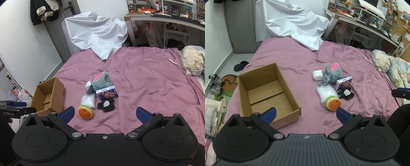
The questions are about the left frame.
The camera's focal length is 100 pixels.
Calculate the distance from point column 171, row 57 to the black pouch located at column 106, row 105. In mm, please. about 479 mm
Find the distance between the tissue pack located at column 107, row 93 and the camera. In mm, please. about 355 mm
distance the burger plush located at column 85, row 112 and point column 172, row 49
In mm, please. about 637 mm
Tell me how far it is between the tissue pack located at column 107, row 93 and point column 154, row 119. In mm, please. about 283 mm
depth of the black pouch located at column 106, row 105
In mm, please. about 340 mm
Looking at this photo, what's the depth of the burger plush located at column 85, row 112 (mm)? about 325 mm
